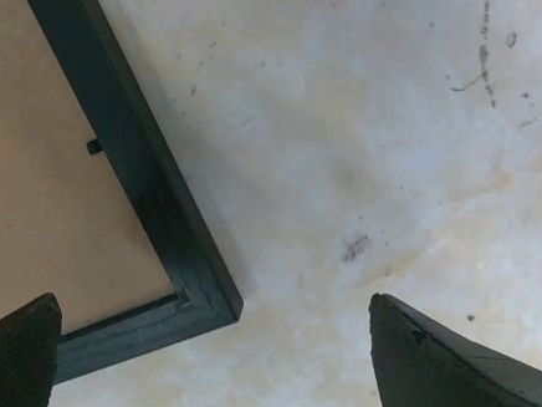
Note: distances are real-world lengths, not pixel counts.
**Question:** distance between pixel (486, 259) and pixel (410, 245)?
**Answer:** Approx. 24 mm

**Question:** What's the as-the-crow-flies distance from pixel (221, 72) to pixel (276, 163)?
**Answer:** Approx. 33 mm

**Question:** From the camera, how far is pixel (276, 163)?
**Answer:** Approx. 174 mm

